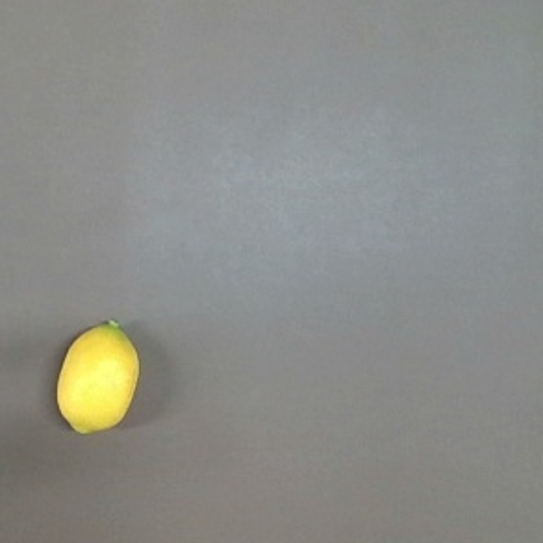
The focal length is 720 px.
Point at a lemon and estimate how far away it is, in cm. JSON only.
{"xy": [99, 369], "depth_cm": 56.0}
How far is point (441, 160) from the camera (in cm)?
61.0
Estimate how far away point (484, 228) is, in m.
0.615
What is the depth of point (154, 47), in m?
0.598
